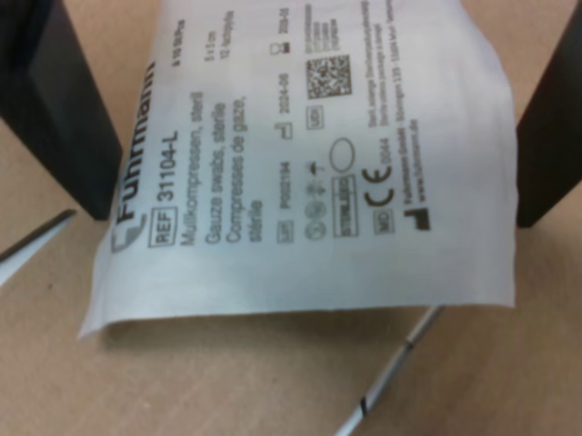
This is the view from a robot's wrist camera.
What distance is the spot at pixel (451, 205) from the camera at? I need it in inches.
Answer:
3.7 inches.
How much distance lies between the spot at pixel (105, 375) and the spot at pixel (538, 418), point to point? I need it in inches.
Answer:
3.3 inches.
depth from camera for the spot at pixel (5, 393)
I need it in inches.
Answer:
4.6 inches.
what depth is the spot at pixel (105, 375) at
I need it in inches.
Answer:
4.6 inches.
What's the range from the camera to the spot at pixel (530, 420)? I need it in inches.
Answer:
4.2 inches.
